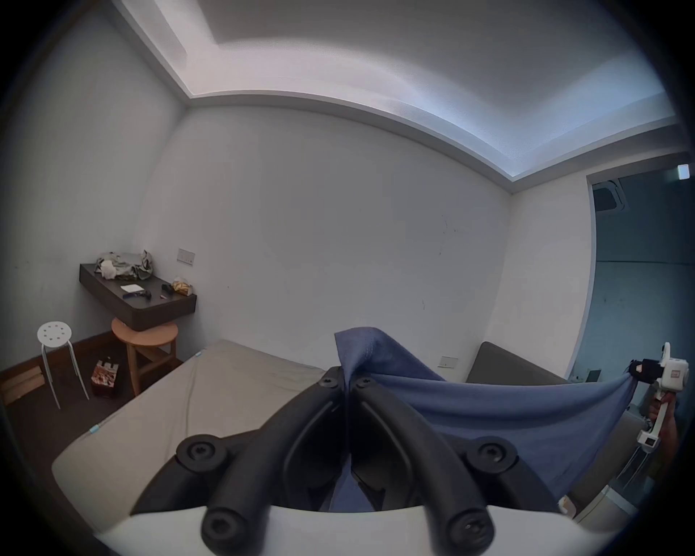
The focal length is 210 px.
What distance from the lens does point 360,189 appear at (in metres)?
1.326

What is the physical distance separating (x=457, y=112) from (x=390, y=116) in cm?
73.1

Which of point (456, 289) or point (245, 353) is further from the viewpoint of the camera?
point (456, 289)

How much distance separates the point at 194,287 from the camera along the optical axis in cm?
126.9

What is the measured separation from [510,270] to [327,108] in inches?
75.92

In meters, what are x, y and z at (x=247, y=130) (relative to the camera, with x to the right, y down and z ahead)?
(-0.795, -1.177, 1.230)

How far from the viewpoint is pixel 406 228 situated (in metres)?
1.363

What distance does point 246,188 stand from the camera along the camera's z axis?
1262mm

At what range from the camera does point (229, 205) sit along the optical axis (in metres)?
1.259

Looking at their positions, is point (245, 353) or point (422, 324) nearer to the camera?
point (245, 353)

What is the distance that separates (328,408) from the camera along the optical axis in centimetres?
7.4

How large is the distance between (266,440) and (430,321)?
152.5 centimetres

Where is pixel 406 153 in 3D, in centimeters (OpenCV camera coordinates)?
(44.2, -94.9, 133.4)

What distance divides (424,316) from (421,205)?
2.618ft

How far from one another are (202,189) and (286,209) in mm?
736

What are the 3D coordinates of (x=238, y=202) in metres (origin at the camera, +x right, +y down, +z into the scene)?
(-0.777, -0.545, 1.264)

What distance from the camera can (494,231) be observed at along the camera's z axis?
1420 millimetres

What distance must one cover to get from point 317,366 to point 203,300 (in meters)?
0.971

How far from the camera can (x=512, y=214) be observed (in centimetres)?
141.0

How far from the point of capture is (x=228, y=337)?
4.295 ft
